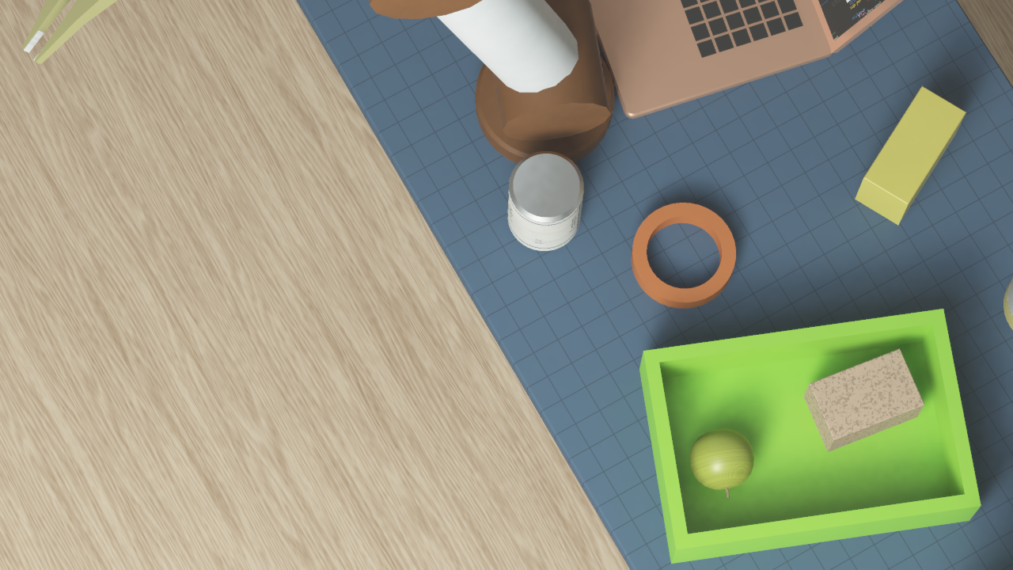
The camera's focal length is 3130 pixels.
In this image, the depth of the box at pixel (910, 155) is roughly 3.13 metres.
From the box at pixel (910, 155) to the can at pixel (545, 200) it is 0.37 metres.
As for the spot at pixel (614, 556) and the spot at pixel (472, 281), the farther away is the spot at pixel (614, 556).
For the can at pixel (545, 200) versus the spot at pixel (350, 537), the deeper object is the spot at pixel (350, 537).
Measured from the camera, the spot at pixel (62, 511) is 3.81 metres away.
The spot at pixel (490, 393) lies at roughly 3.86 metres from the camera.
